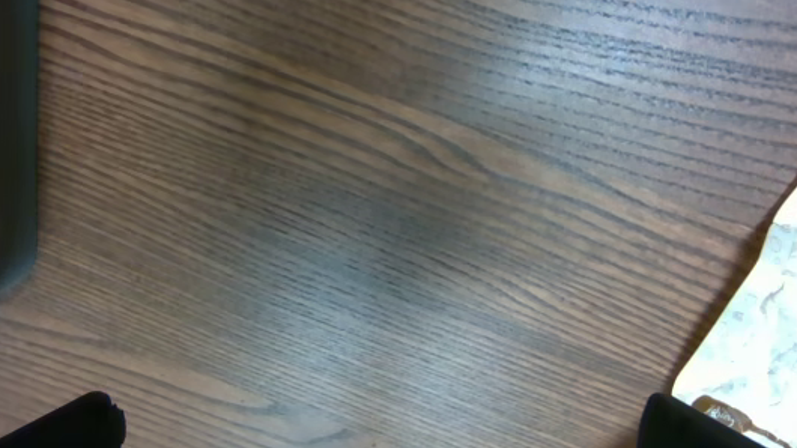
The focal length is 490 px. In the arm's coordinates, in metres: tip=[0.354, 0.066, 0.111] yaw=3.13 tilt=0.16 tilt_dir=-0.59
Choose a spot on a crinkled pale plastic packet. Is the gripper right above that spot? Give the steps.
Crinkled pale plastic packet: at (767, 373)
Spot straight below the gripper: (407, 231)
Gap right in the picture ≈ 0.147 m
Gap up in the picture ≈ -0.048 m
Picture right, in the arm's axes = (cos(yaw), sin(yaw)) = (cos(3.13), sin(3.13)) = (-1.000, 0.012)
Picture up, in the arm's axes = (-sin(yaw), cos(yaw)) = (-0.012, -1.000)
Move = gap right * picture right + gap up * picture up = 0.147 * (-1.000, 0.012) + (-0.048) * (-0.012, -1.000) = (-0.146, 0.050) m
Goal = tip + move = (0.354, 0.066) + (-0.146, 0.050) = (0.208, 0.116) m
Length of the move = sqrt((-0.146)^2 + 0.050^2) = 0.154 m
Lined up (within 0.02 m)? 0.154 >= 0.02, so no
